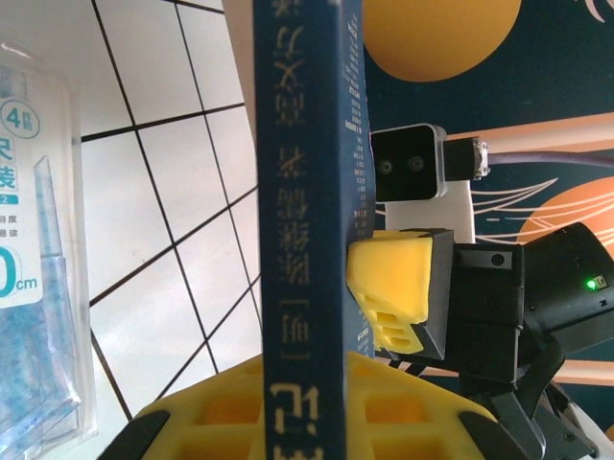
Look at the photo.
[INFO] depth to the point at (183, 69) (metres): 0.352
[INFO] deeper of the point at (51, 259) and the point at (561, 219): point at (561, 219)
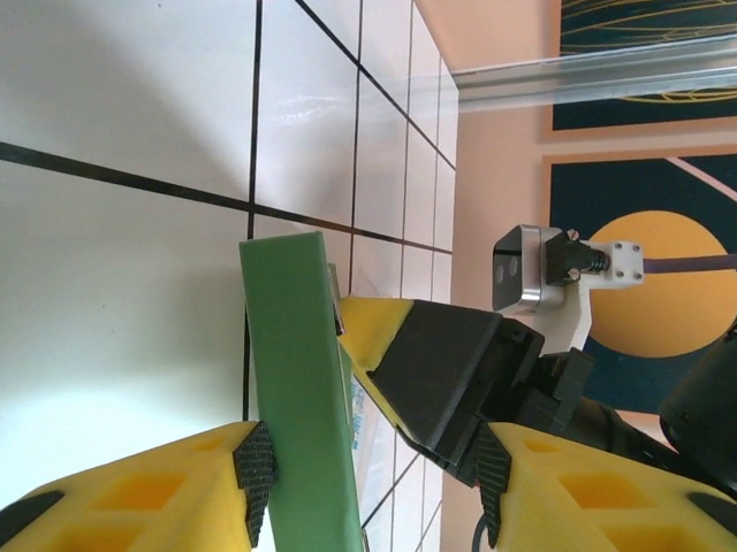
[INFO] depth to the point at (134, 426) (metres): 0.134
[INFO] deeper of the point at (283, 119) and the point at (320, 335): point at (283, 119)
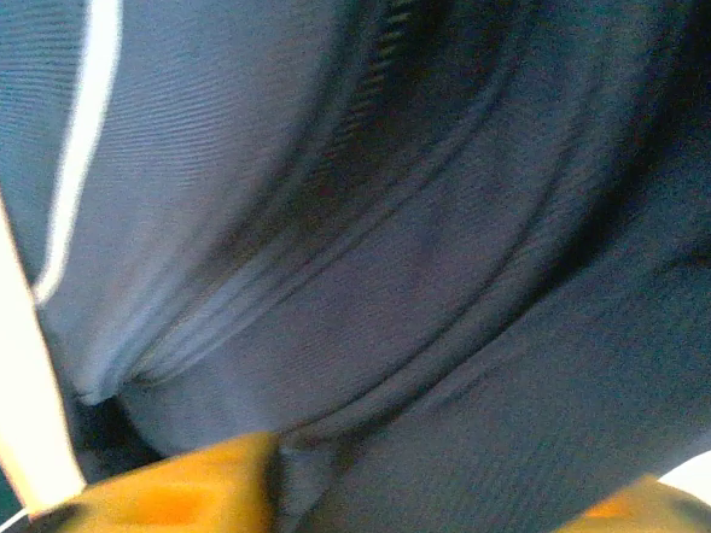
[INFO] depth to the point at (613, 505) (metres): 0.061
[INFO] deeper of the point at (143, 482) and the point at (710, 490): point at (710, 490)
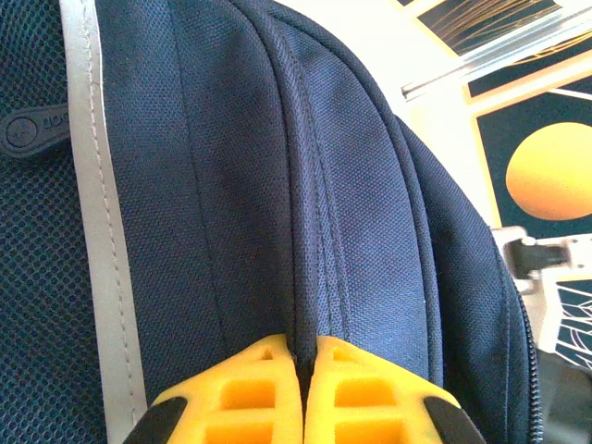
[INFO] depth to the point at (349, 244) (metres): 0.110
[INFO] deeper of the point at (409, 172) and the point at (529, 70): point at (529, 70)
